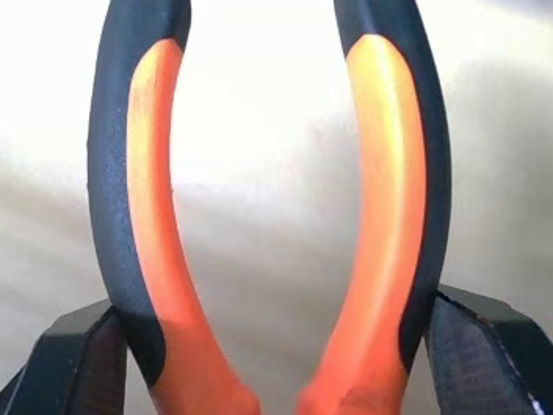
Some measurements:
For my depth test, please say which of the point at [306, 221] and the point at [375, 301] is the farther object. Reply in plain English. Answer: Between the point at [306, 221] and the point at [375, 301], the one lying at greater depth is the point at [306, 221].
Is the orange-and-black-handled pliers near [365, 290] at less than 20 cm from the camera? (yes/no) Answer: Yes
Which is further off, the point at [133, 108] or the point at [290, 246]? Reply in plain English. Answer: Of the pair the point at [133, 108] and the point at [290, 246], the one farther out is the point at [290, 246].
